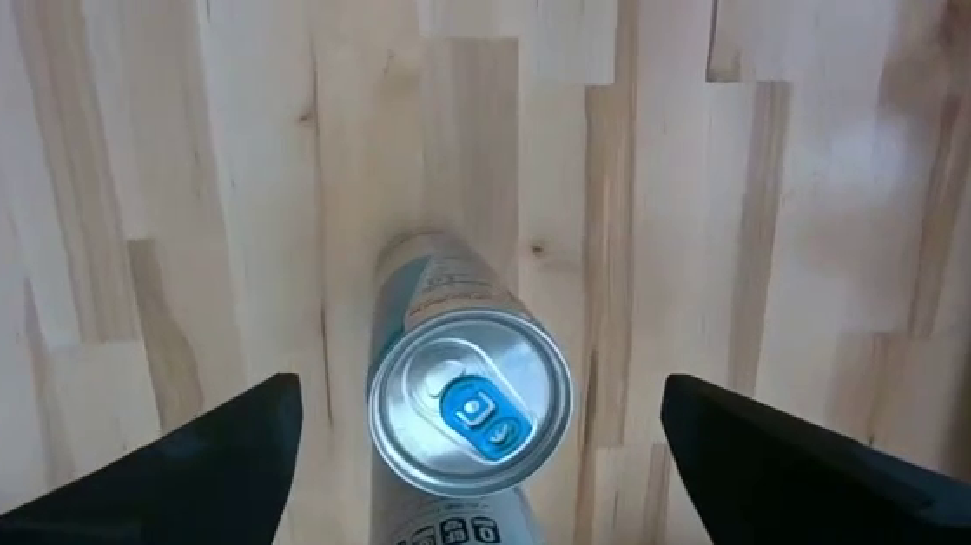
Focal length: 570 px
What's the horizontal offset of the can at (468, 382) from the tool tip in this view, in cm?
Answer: 0.5cm left
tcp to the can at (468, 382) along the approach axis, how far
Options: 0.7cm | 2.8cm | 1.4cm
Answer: 2.8cm
